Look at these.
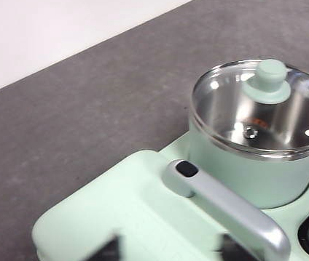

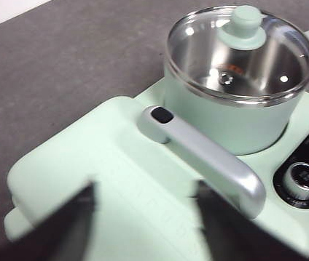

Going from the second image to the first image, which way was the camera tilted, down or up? up
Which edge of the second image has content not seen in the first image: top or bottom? bottom
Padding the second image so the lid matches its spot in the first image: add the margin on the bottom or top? top
